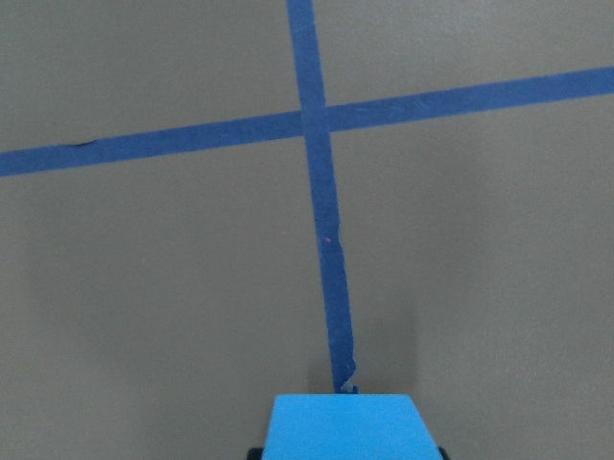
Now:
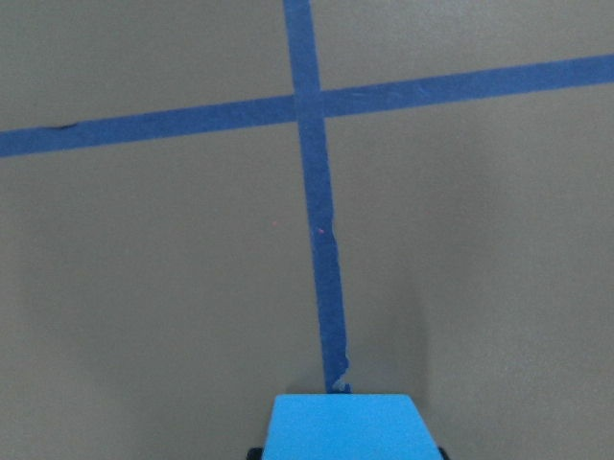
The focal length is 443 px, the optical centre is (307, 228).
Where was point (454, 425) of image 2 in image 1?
[458, 425]
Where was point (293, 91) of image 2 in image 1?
[299, 107]
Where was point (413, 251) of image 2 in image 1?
[416, 258]
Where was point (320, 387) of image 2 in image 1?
[329, 388]
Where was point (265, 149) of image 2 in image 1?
[273, 163]
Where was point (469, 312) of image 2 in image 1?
[471, 316]
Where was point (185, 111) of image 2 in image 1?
[197, 128]
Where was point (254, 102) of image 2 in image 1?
[263, 118]
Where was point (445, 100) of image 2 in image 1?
[445, 113]
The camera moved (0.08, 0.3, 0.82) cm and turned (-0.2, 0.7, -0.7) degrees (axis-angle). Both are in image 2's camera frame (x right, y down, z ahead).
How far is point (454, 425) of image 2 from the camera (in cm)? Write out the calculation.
Same point in image 1: (458, 425)
Lens distortion: small
With the camera's turn undone = (458, 425) rotated by (0.2, -0.7, 0.7) degrees = (449, 424)
Disparity in x = 449 - 454 = -5 px, too small to triangulate
Depth ≈ 16.7 cm
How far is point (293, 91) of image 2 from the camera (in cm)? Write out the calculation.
Same point in image 1: (299, 107)
Lens distortion: small
With the camera's turn undone = (299, 107) rotated by (0.2, -0.7, 0.7) degrees = (295, 105)
Disparity in y = 105 - 91 = 14 px
Pixels from centre = 105 - 228 = -123 px
Depth = (focal length · move down - pixels from centre · move ahead) / disparity = (443 · 0.3 - (-123) · 0.82) / 14 = (132.9 - (-100.86)) / 14 = 233.76 / 14 = 16.7 cm
